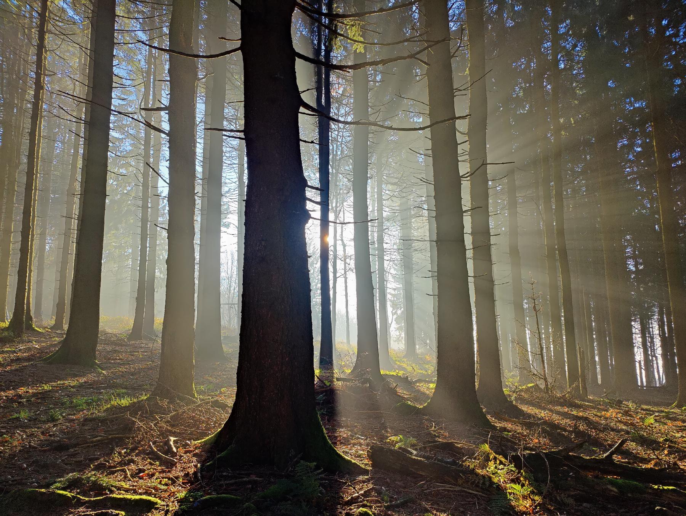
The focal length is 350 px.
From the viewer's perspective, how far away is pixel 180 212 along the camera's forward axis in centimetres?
615

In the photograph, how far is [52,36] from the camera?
1636 cm

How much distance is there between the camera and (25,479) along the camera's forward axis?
9.50 feet

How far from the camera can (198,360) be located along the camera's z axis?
1183 centimetres

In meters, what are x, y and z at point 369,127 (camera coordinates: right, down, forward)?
(0.94, -4.70, 12.66)

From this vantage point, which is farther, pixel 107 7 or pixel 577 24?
pixel 577 24

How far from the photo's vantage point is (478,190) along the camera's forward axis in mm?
8289

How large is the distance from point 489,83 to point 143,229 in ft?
51.9

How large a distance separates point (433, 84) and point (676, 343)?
32.8 feet

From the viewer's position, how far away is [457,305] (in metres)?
6.30

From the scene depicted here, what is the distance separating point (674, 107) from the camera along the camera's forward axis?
38.9 ft

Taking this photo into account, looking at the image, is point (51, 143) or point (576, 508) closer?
point (576, 508)

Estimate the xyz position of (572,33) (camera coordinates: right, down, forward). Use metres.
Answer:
(8.37, -8.18, 12.79)

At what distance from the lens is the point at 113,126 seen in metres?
20.0

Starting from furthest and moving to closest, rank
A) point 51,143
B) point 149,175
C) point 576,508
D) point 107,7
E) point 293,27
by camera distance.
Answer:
1. point 51,143
2. point 149,175
3. point 293,27
4. point 107,7
5. point 576,508

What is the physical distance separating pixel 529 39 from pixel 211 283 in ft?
46.8

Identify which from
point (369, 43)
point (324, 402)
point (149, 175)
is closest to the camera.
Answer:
point (369, 43)

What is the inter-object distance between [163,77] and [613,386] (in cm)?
2429

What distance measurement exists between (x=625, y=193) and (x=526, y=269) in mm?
8734

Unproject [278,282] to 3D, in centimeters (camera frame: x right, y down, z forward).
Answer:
(-62, 23, 337)

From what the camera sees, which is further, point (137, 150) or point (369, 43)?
point (137, 150)

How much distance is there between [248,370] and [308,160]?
1558 centimetres

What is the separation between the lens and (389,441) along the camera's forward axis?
4746mm
